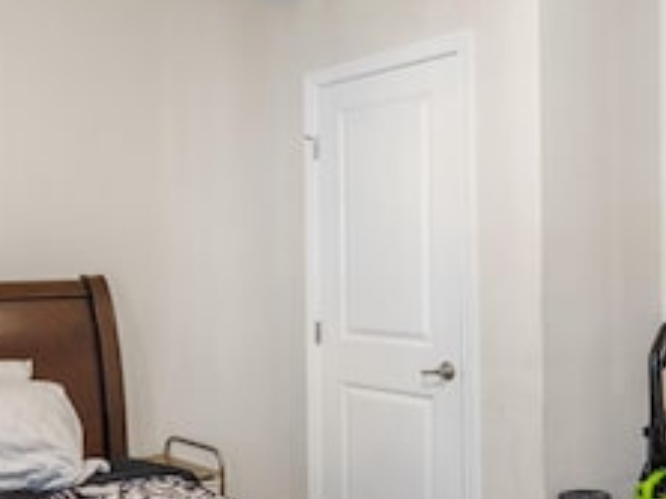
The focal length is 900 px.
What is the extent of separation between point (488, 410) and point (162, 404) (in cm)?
125

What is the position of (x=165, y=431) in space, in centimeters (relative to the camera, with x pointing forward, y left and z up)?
(346, 66, -71)

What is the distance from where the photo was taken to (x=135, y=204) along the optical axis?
3.41m

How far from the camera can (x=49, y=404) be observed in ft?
8.18

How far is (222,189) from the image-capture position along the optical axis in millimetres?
3697

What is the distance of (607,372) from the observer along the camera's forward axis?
3108mm

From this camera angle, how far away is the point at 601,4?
10.2 ft

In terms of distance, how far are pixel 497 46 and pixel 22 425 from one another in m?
1.90

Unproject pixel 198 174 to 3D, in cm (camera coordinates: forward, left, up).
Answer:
(362, 55, 30)

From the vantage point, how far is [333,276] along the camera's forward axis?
3.71m

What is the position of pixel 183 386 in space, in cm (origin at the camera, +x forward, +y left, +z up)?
(353, 60, -55)

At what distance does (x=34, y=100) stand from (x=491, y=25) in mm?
1589

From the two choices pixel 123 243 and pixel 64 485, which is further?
pixel 123 243

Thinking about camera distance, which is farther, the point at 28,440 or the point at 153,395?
the point at 153,395

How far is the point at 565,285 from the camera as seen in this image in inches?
117

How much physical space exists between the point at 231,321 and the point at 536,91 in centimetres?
154

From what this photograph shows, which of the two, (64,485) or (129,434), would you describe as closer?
(64,485)

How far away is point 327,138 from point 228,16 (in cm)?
65

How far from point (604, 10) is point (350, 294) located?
1.38 meters

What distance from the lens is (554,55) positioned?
2.94 meters

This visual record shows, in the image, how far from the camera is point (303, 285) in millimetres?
3838

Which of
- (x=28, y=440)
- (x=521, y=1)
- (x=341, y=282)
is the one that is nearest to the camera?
(x=28, y=440)

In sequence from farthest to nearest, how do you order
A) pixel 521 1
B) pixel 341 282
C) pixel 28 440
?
pixel 341 282 > pixel 521 1 > pixel 28 440
